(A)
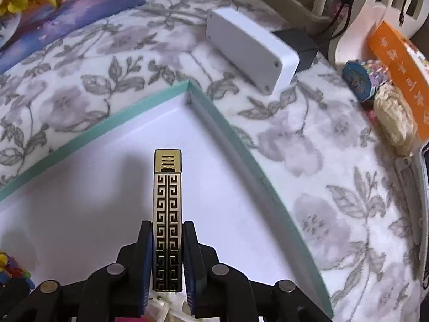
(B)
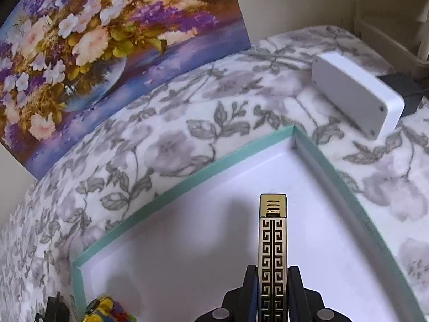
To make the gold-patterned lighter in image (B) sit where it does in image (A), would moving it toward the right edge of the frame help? No
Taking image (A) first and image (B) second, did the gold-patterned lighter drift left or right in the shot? Right
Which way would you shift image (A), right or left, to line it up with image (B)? Right
